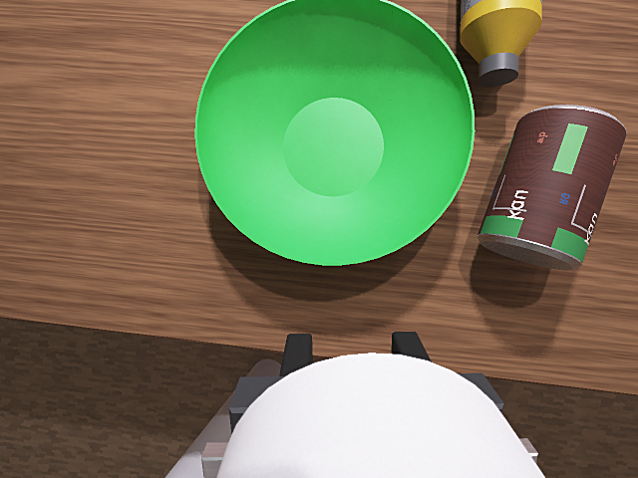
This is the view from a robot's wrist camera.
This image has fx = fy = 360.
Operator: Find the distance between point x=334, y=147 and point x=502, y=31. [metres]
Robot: About 0.159 meters.
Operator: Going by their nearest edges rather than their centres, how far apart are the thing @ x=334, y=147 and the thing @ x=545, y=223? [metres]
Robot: About 0.033 meters.
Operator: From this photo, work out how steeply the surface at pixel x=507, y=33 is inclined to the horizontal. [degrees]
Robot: About 35°.
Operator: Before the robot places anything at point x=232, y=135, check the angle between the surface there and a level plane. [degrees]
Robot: About 39°.
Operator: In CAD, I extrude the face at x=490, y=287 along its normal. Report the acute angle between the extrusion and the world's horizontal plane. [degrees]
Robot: About 90°.
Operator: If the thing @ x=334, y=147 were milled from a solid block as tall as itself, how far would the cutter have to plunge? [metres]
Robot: About 0.053 meters.
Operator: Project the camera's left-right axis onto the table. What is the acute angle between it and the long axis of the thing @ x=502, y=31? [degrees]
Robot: About 87°.
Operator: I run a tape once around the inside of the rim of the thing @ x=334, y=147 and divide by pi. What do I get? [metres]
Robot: About 0.214 meters.
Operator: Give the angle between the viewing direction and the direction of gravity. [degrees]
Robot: About 5°.
